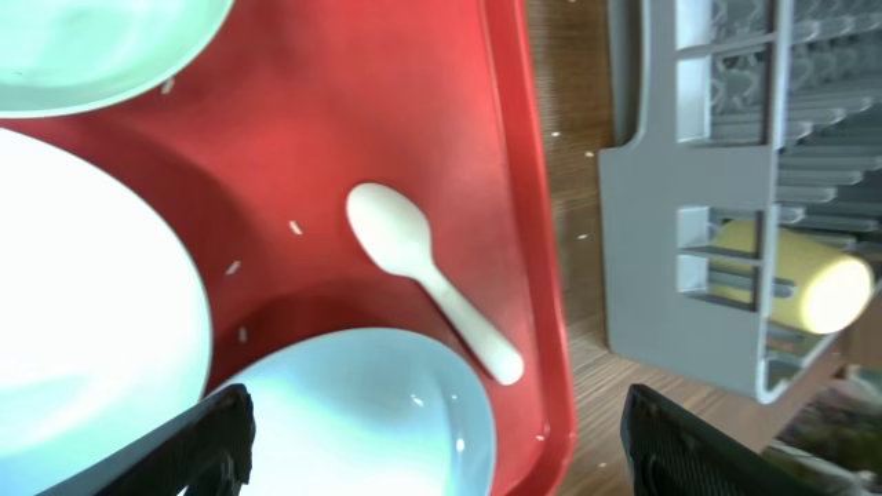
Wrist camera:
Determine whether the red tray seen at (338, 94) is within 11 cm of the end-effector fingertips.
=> no
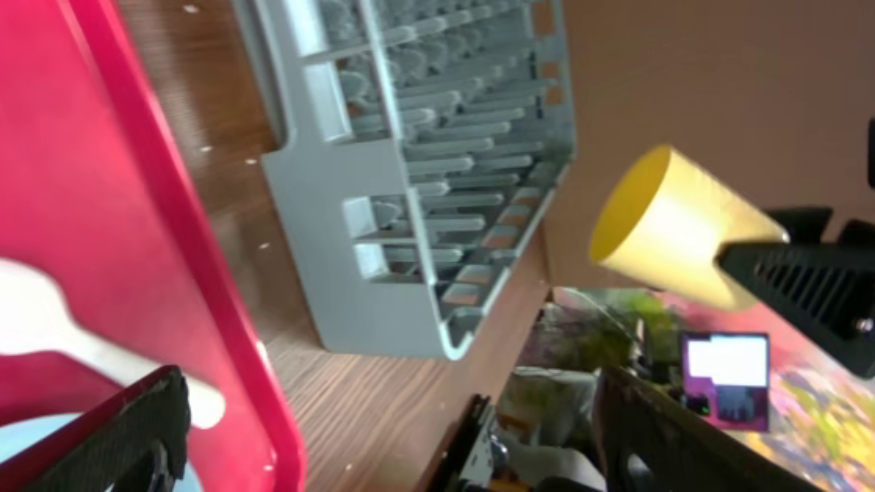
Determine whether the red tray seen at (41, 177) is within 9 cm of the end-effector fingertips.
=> no
